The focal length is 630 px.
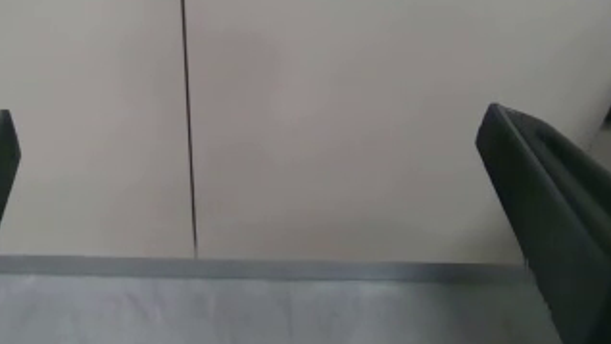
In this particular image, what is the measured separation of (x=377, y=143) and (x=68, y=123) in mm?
324

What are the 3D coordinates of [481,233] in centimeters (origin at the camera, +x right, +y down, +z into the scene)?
(21.1, 7.5, 81.7)

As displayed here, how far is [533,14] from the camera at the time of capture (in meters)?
0.584

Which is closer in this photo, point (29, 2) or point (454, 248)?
point (29, 2)

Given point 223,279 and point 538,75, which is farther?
point 223,279

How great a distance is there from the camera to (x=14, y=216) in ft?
2.325

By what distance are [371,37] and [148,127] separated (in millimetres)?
239

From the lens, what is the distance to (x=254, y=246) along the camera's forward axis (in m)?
0.801

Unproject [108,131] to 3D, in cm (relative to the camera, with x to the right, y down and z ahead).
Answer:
(-20.5, -4.2, 63.2)

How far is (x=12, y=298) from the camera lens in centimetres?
86.1

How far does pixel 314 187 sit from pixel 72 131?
0.276m

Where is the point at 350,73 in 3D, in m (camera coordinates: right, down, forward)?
(0.041, -0.094, 0.611)

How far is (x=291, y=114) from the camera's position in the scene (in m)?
0.641

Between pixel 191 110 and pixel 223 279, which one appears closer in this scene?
pixel 191 110

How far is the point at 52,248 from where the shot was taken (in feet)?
2.506

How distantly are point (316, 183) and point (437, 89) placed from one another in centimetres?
17.3

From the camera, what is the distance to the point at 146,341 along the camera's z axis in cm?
84.5

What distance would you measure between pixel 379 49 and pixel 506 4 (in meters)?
0.112

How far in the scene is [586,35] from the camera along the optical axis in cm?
60.9

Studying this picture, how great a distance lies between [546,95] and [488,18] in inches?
4.76

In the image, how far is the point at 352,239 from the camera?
0.808 meters
